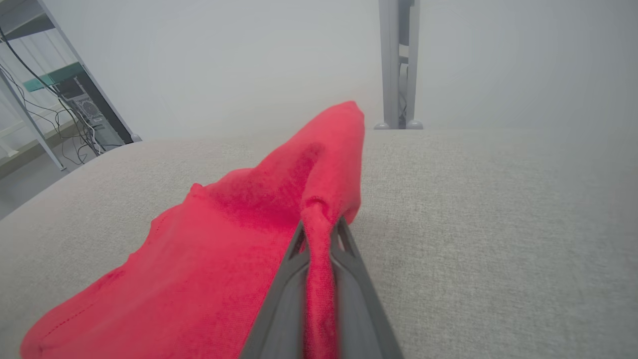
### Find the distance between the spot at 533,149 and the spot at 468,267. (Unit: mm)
163 millimeters

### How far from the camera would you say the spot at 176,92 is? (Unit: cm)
77.0 centimeters

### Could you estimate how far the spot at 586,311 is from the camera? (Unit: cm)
11.8 centimeters

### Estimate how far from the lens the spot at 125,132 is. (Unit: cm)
138.1 centimeters

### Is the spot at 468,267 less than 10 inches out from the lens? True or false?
true

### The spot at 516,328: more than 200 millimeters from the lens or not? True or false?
false

